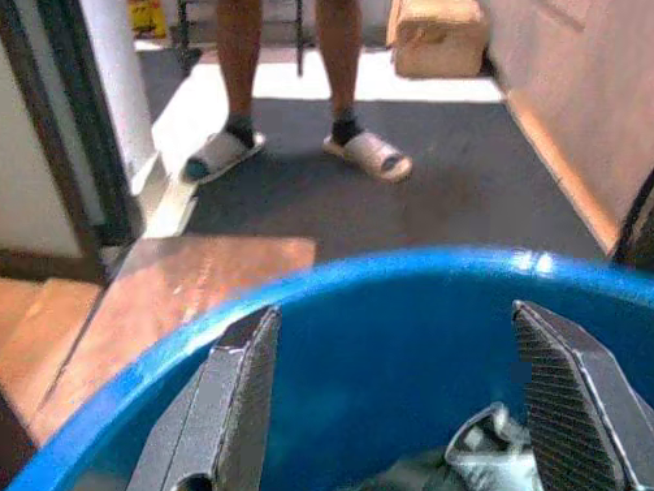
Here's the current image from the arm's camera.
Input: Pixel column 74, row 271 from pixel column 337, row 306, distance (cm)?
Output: 89.0 centimeters
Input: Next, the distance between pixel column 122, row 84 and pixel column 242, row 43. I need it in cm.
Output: 29.0 centimeters
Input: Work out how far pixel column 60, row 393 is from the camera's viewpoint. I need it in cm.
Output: 79.6 centimeters
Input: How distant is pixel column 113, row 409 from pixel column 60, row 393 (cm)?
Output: 74.1 centimeters
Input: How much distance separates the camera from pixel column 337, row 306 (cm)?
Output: 21.4 centimeters
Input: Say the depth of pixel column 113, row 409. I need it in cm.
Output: 16.0 centimeters
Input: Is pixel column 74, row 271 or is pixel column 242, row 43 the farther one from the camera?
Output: Pixel column 242, row 43
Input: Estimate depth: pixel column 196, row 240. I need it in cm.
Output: 107.4 centimeters
